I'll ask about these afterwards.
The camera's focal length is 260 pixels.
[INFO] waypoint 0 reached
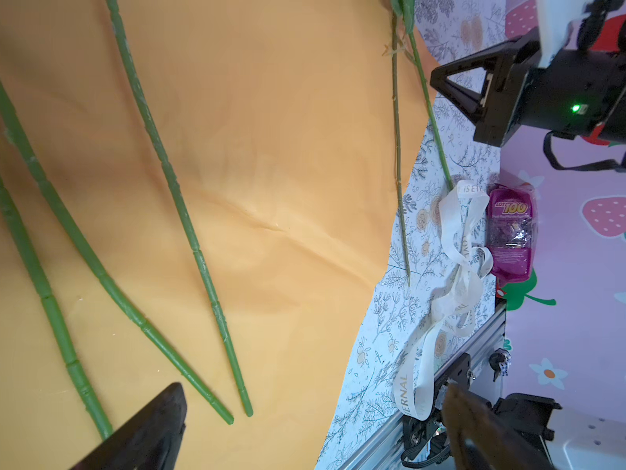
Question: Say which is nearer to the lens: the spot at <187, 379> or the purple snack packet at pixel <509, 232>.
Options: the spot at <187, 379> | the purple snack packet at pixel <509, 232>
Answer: the spot at <187, 379>

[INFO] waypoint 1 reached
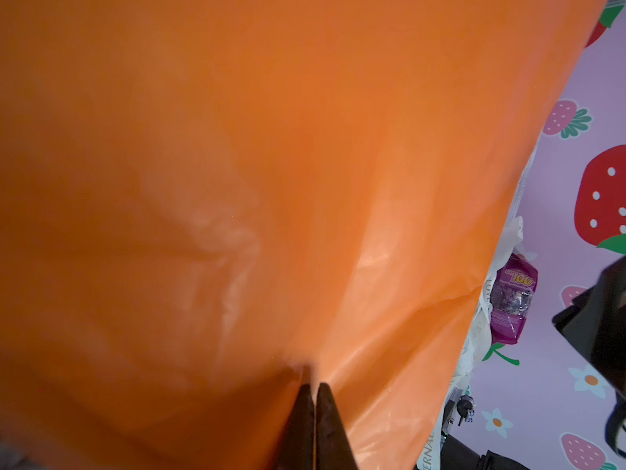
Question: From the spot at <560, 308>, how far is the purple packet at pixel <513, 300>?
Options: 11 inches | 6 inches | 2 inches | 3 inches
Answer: 6 inches

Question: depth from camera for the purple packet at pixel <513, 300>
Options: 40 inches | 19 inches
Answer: 19 inches

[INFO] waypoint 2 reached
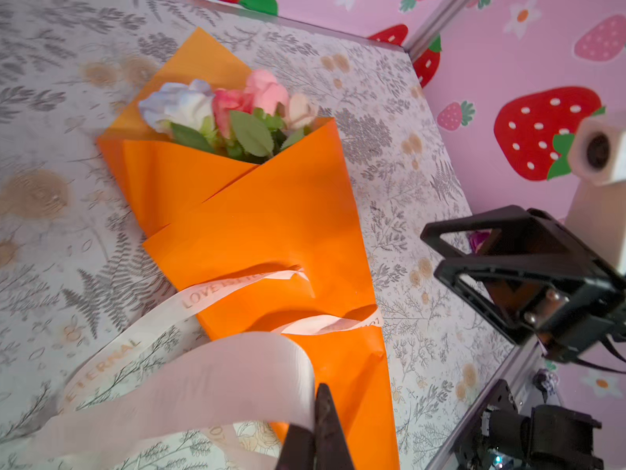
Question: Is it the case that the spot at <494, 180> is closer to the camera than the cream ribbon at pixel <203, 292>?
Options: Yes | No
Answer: No

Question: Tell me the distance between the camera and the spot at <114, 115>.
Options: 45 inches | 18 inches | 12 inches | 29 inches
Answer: 12 inches

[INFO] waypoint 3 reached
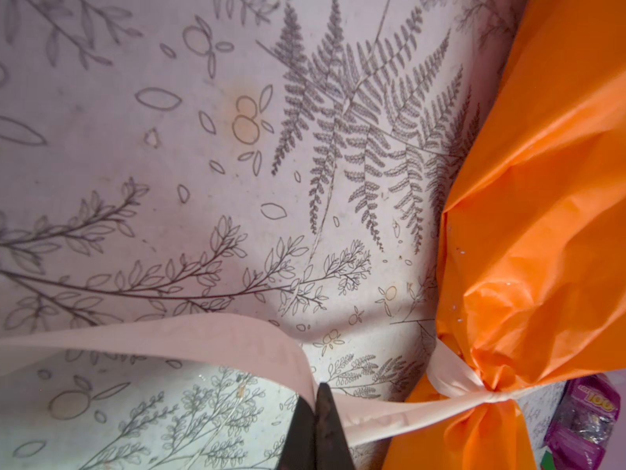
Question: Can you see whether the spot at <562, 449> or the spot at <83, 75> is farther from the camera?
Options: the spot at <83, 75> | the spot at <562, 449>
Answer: the spot at <562, 449>

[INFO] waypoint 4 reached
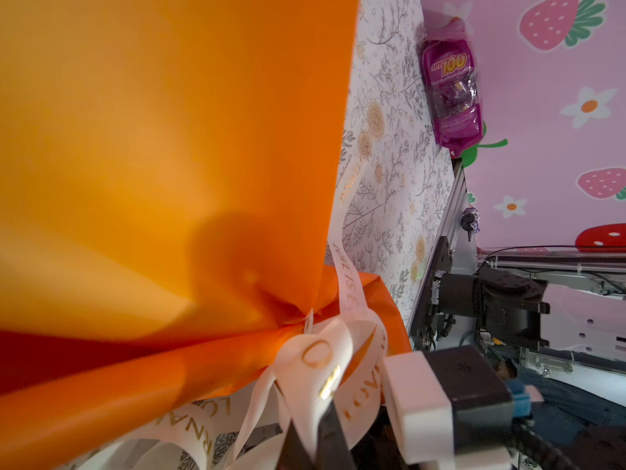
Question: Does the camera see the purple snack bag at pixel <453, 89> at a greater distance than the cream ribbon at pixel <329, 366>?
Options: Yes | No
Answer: Yes

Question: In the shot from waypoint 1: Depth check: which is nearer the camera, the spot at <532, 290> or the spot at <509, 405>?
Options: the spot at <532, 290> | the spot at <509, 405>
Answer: the spot at <532, 290>

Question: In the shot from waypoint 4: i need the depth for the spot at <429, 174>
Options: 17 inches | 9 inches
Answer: 17 inches

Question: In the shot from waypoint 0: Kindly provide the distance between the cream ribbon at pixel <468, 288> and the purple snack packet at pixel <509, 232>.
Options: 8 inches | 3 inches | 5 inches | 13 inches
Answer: 5 inches

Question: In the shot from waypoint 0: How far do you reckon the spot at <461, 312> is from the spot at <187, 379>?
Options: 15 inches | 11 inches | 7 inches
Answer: 15 inches

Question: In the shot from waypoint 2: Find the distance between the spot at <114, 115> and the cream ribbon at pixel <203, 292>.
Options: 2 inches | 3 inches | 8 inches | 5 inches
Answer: 8 inches

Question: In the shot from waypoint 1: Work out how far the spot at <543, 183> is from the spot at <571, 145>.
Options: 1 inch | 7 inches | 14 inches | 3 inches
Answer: 3 inches

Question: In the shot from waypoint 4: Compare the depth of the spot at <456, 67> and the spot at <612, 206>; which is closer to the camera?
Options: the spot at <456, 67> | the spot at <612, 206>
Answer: the spot at <456, 67>

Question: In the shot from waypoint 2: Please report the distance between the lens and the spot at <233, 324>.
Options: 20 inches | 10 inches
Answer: 10 inches

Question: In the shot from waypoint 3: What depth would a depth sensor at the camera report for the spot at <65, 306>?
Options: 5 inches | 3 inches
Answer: 3 inches

